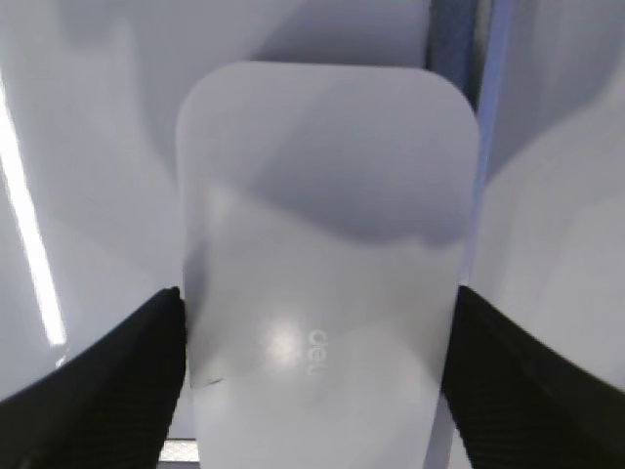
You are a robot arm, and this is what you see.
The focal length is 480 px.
**Question:** From point (279, 249), how far is the white rounded eraser at (321, 264)? [m]
**Answer:** Approximately 0.010 meters.

**Question:** If I'm looking through this camera, how far away is point (279, 249)? [m]
**Answer:** Approximately 0.102 meters.

**Question:** Estimate the distance from the camera to the white rounded eraser at (321, 264). [m]
**Answer:** Approximately 0.103 meters.

